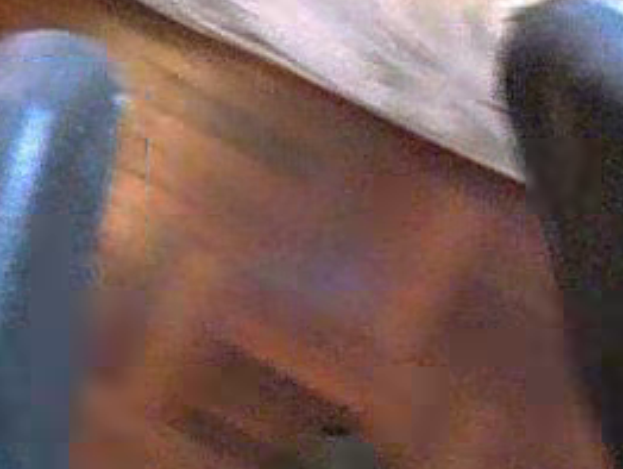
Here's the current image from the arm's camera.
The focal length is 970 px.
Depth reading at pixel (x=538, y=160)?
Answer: 93 millimetres
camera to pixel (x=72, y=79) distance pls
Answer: 82 millimetres
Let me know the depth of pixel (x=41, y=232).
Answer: 68 millimetres
